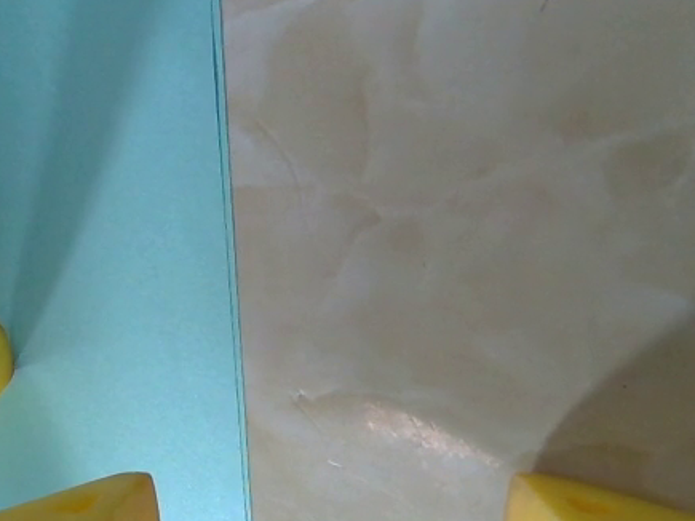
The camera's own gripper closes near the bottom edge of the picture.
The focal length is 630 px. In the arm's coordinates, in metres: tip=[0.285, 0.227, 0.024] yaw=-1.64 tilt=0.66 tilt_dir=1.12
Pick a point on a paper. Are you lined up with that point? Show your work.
Paper: pixel (75, 197)
Spot straight below the gripper: (387, 462)
Offset right in the picture: about -0.076 m
Offset up in the picture: about 0.040 m
Picture right, in the arm's axes = (cos(yaw), sin(yaw)) = (cos(-1.64), sin(-1.64)) = (-0.069, -0.998)
Picture up, in the arm's axes = (-sin(yaw), cos(yaw)) = (0.998, -0.069)
Move = offset right * picture right + offset up * picture up = -0.076 * (-0.069, -0.998) + 0.040 * (0.998, -0.069) = (0.045, 0.073) m
Goal = tip + move = (0.285, 0.227) + (0.045, 0.073) = (0.330, 0.300) m
Distance to move = sqrt(0.045^2 + 0.073^2) = 0.086 m
Lined up (within 0.02 m)? 0.086 >= 0.02, so no
